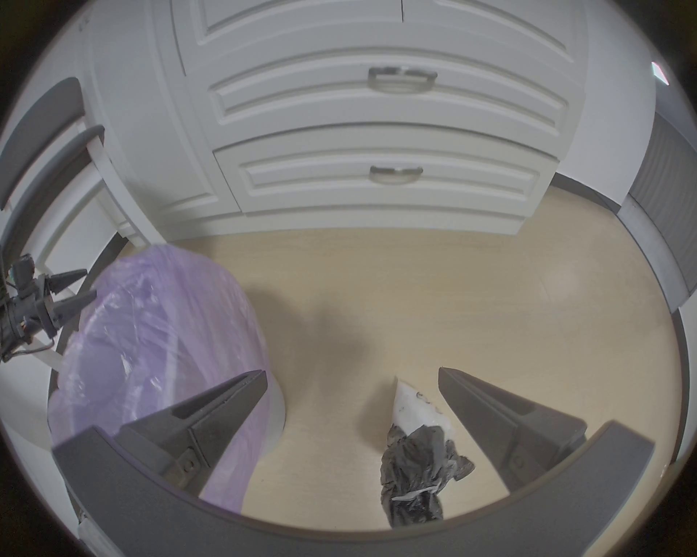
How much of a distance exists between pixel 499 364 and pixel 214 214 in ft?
2.557

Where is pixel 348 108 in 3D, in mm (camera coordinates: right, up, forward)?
(0, 295, 257)

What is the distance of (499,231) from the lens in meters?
0.444

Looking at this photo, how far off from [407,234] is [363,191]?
0.162 m

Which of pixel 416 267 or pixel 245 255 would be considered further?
pixel 245 255

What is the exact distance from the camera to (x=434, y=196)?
388 mm

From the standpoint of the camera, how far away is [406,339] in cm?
31.7

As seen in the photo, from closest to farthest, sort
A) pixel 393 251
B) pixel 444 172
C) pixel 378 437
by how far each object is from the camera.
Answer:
1. pixel 378 437
2. pixel 444 172
3. pixel 393 251

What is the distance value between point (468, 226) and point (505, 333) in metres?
0.294

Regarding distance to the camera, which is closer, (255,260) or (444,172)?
(444,172)

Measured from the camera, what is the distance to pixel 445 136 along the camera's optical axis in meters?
0.277

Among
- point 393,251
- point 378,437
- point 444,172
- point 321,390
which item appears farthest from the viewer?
point 393,251

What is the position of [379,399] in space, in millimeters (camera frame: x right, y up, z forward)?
(49, -189, 263)

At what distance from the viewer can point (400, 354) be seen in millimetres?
303

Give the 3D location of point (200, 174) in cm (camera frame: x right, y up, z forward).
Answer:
(-37.2, 26.3, 35.8)

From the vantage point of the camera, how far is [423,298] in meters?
0.362

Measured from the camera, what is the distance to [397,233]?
1.565 ft

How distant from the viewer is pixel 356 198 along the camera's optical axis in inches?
16.42

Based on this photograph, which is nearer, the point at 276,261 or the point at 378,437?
the point at 378,437

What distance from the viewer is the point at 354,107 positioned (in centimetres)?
25.4

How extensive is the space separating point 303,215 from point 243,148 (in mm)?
218

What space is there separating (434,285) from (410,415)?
0.260m

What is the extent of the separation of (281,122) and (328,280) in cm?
33.5
